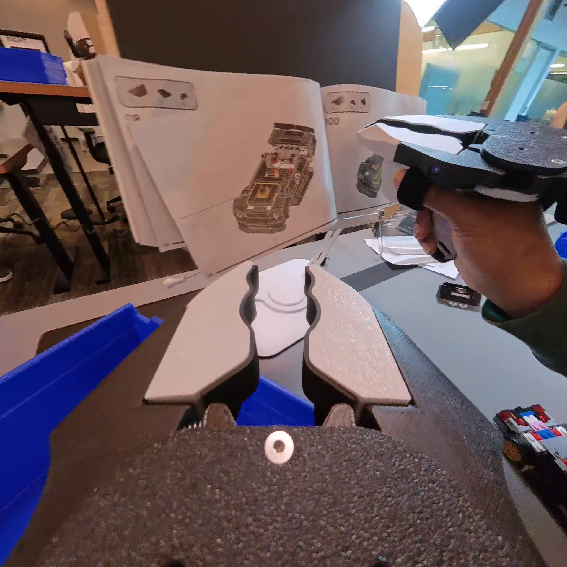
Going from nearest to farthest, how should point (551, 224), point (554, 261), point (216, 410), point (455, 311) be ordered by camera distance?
point (216, 410) < point (554, 261) < point (455, 311) < point (551, 224)

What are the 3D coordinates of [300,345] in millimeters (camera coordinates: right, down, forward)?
(24, 87, 335)

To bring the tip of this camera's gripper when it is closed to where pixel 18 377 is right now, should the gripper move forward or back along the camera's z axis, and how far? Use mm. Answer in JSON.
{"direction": "forward", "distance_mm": 33}

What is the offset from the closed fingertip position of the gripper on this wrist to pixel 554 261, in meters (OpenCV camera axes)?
(0.191, -0.006, 0.024)

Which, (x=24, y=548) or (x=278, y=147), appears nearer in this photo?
(x=24, y=548)

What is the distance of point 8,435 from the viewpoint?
17.9 cm

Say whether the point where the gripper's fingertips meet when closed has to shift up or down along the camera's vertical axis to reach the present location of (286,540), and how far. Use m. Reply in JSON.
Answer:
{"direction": "down", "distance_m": 0.051}

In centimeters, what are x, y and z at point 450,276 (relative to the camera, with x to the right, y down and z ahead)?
(34.0, -1.4, 48.4)

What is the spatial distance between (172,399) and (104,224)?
2642 mm

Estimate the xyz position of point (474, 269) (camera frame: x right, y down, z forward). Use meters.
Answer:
(0.155, -0.011, 0.194)

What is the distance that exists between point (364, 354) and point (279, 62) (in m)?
0.26

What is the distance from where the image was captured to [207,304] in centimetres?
9.4

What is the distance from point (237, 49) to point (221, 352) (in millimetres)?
248

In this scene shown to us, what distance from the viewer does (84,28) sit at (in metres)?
1.07

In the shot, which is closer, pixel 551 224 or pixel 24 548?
pixel 24 548

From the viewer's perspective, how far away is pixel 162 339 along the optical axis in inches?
3.07

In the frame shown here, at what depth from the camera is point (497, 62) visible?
400.7 cm

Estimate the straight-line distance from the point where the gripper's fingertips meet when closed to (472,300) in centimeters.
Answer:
42.3

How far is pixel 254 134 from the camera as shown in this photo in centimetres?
19.9

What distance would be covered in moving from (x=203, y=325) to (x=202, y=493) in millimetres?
49

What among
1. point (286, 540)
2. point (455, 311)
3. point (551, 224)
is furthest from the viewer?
point (551, 224)

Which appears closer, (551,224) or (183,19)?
(183,19)

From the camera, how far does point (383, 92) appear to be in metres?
0.26

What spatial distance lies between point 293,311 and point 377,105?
0.28m

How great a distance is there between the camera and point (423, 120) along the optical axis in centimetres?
20.2

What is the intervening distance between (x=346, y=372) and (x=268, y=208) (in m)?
0.17

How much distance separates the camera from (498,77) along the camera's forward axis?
150.49 inches
